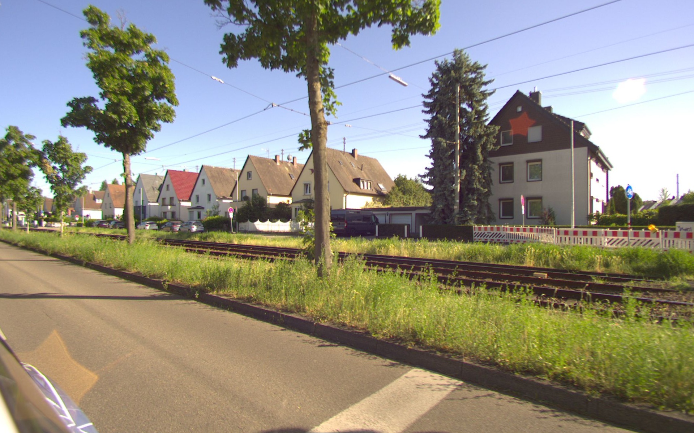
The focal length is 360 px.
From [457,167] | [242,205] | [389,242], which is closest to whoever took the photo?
[389,242]

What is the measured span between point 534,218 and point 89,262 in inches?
1079

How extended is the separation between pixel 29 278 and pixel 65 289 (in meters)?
2.50

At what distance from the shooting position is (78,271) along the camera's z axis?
10.7 m

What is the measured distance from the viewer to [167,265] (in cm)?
919

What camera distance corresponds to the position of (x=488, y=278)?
9.67 m

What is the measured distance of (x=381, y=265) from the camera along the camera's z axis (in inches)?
477

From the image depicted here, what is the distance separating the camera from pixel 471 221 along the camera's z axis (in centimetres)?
2505

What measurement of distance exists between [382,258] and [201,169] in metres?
54.3

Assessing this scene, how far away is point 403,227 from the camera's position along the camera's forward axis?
27713 millimetres

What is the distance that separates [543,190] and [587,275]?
63.8 ft

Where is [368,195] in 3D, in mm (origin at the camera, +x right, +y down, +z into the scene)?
(3232, -2268, 43280)

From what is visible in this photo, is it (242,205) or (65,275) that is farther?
(242,205)

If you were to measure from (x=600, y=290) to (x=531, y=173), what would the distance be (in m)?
22.4

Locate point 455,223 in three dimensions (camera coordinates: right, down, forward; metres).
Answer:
(7.99, 0.57, 25.38)

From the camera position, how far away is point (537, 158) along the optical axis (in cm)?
2698

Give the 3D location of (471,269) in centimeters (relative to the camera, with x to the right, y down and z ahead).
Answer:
(416, 169, 1158)

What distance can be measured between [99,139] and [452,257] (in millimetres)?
14345

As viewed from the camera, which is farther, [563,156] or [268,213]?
[268,213]

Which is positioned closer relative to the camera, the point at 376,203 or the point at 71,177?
the point at 71,177

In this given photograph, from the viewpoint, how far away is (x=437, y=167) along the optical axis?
89.9ft

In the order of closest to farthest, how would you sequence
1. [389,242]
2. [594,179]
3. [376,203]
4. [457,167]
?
[389,242], [457,167], [594,179], [376,203]

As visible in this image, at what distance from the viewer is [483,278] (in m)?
9.64
